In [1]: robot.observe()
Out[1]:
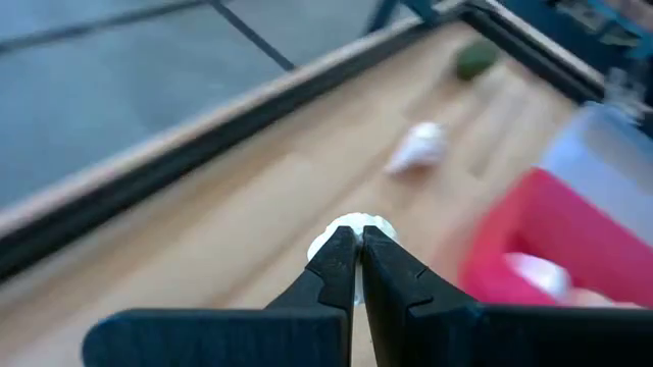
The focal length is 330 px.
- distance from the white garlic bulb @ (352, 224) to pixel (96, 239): 191 mm
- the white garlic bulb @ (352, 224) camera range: 107 mm
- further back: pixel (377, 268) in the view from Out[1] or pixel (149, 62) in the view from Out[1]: pixel (149, 62) in the view from Out[1]
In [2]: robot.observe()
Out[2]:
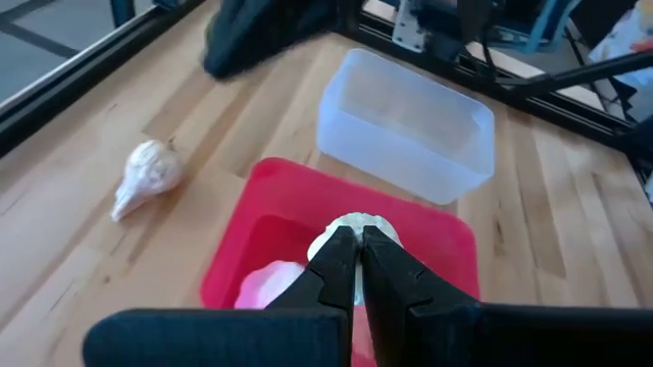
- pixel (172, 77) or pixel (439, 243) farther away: pixel (172, 77)
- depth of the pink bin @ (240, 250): 276 mm
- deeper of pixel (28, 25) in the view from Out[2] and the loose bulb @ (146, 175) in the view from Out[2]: pixel (28, 25) in the view from Out[2]
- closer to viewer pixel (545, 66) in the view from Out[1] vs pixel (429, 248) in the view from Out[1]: pixel (429, 248) in the view from Out[1]
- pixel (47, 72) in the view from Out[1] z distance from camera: 1260 mm
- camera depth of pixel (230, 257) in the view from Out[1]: 232 mm
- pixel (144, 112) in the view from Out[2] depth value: 332 mm
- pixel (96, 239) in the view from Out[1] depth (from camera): 212 mm
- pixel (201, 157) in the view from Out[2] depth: 320 mm
